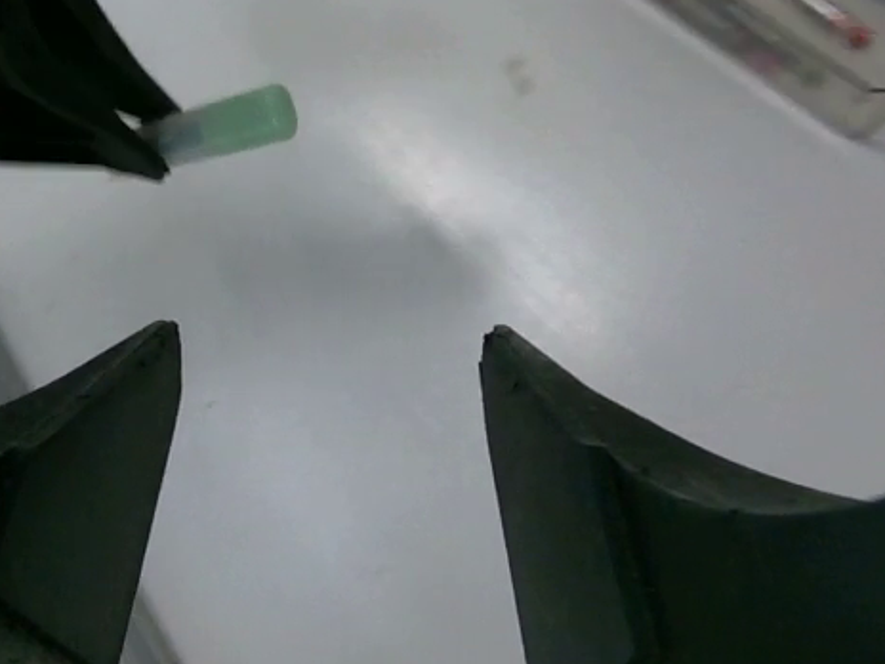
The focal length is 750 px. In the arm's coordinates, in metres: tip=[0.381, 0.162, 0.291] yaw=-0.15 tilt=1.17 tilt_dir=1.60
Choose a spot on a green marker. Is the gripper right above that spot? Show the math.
Green marker: pixel (254, 119)
Where the gripper would land: (551, 403)
Offset right in the image: about -0.086 m
Offset up in the image: about 0.107 m
Image right, in the arm's axes = (cos(yaw), sin(yaw)) = (cos(-0.15), sin(-0.15)) = (0.989, -0.149)
Image up, in the arm's axes = (-sin(yaw), cos(yaw)) = (0.149, 0.989)
Move = offset right * image right + offset up * image up = -0.086 * (0.989, -0.149) + 0.107 * (0.149, 0.989) = (-0.069, 0.119) m
New position = tip + move = (0.381, 0.162) + (-0.069, 0.119) = (0.312, 0.281) m
Length of the move = sqrt((-0.069)^2 + 0.119^2) = 0.138 m
Lined up (within 0.02 m)? 0.138 >= 0.02, so no
